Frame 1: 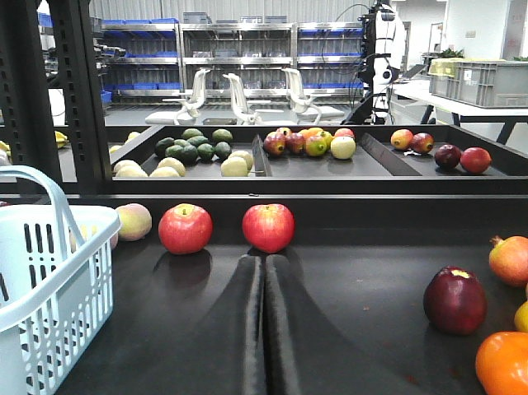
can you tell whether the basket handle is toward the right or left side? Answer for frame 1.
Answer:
Left
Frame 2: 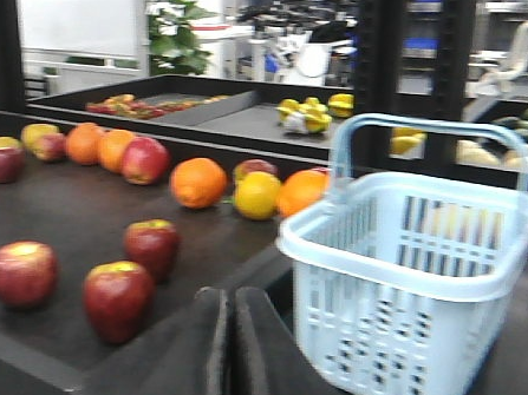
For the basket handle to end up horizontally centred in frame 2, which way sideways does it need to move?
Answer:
Left
